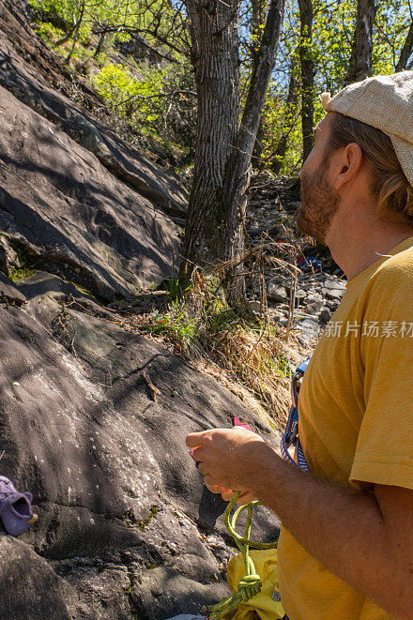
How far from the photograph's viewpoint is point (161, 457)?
110 inches

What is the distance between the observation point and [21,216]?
4060 mm

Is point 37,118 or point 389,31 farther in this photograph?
point 389,31

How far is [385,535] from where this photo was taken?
81 cm

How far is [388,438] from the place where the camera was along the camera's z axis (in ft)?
2.71

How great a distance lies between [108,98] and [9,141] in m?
6.35

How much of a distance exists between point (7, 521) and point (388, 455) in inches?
69.2

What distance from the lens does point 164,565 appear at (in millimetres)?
2196

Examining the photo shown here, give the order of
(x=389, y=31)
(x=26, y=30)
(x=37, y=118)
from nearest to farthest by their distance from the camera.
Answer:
(x=37, y=118) → (x=26, y=30) → (x=389, y=31)

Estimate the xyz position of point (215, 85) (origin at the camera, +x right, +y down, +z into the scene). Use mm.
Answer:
(104, -2680, 5322)

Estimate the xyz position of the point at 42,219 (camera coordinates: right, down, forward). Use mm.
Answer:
(-1616, -884, 4293)

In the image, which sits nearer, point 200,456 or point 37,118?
point 200,456

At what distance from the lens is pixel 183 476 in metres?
2.80

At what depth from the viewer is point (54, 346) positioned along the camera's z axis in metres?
3.11

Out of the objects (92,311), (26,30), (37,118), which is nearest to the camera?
(92,311)

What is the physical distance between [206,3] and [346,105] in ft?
15.2

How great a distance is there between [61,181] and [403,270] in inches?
200

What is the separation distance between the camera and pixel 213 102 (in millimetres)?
5349

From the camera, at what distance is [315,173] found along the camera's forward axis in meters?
1.47

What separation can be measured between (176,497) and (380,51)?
16.9 m

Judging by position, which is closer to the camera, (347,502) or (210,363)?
(347,502)

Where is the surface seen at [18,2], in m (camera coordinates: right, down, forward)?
(-3.74, -6.10, 8.83)

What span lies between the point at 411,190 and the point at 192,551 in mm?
2140
